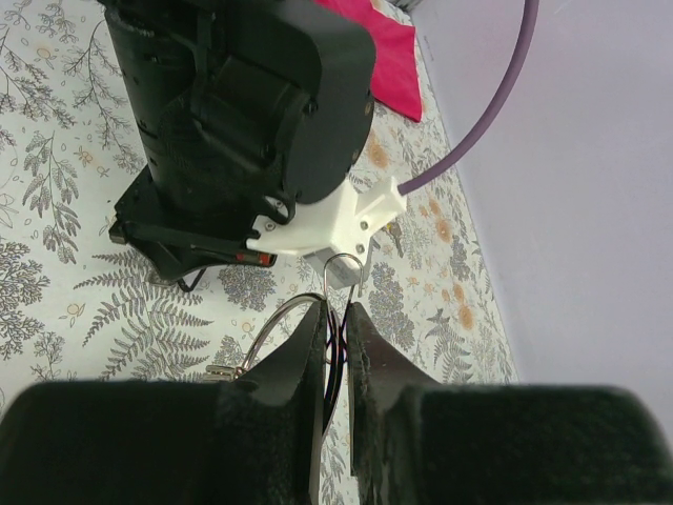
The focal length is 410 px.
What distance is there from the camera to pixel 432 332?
583 millimetres

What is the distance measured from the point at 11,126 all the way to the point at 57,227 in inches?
3.30

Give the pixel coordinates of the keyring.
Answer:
[273, 321]

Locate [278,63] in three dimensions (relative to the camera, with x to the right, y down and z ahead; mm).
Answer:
(-22, -69, 145)

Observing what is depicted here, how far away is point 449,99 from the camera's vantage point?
2.728ft

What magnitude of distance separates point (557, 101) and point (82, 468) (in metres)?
0.806

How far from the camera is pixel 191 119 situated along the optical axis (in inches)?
7.38

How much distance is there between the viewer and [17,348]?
272 mm

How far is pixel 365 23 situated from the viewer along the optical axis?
0.686 meters

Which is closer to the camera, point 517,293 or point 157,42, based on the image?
point 157,42

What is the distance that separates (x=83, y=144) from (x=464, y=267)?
0.567 metres

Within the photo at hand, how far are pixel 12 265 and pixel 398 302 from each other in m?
0.410

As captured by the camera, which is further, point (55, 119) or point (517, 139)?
point (517, 139)

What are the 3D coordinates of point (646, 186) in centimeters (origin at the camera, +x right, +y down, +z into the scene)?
(44.9, -10.3, 59.7)

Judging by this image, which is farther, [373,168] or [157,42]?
[373,168]

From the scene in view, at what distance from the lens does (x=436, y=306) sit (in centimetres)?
60.8

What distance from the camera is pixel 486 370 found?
648mm

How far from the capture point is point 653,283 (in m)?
0.593
